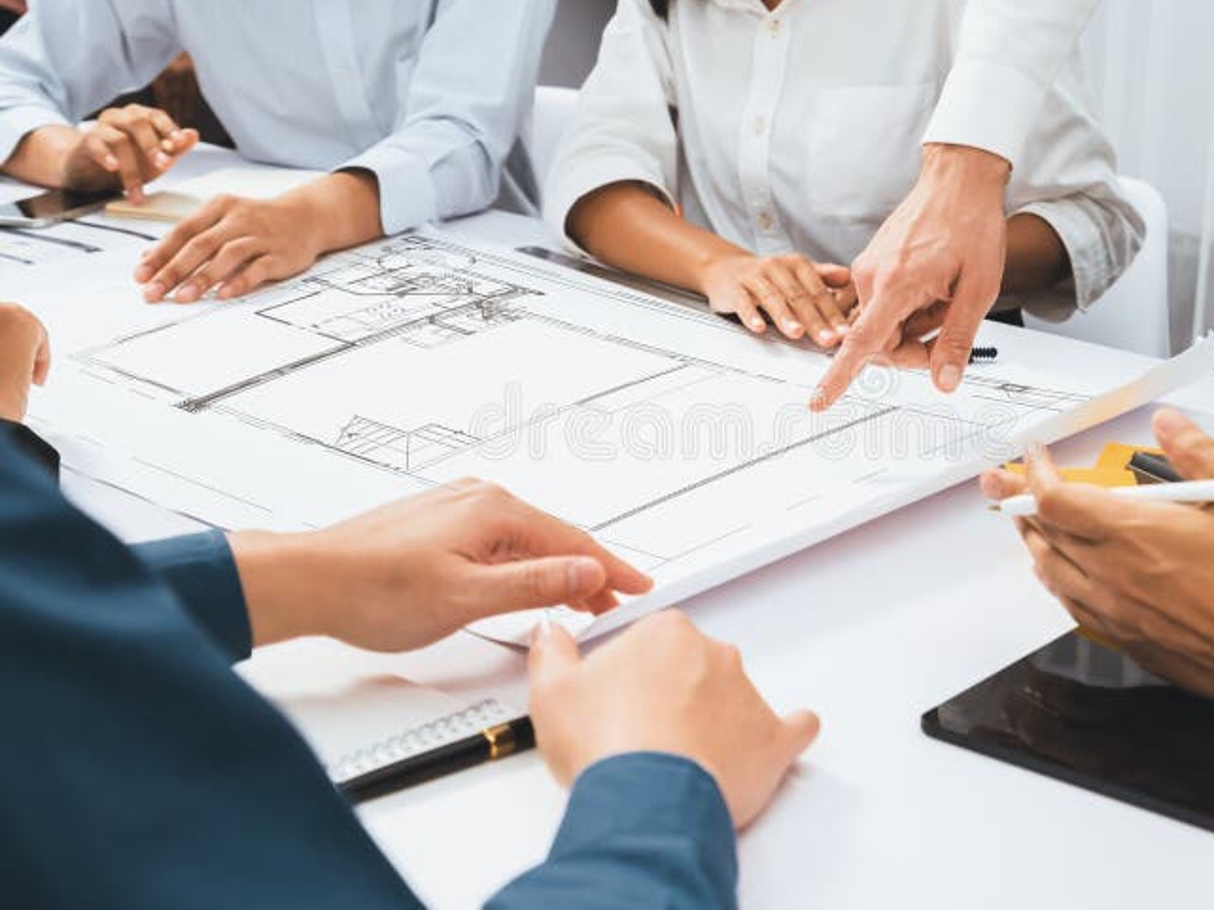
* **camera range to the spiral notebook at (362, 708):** 1.26 metres.
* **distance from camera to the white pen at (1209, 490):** 1.19 metres.
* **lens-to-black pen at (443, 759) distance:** 1.21 metres.
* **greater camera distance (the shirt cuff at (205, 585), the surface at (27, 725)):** The shirt cuff at (205, 585).
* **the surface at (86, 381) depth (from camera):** 1.69 metres.
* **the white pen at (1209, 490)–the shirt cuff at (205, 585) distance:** 0.53 metres.
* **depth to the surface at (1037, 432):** 1.52 metres.
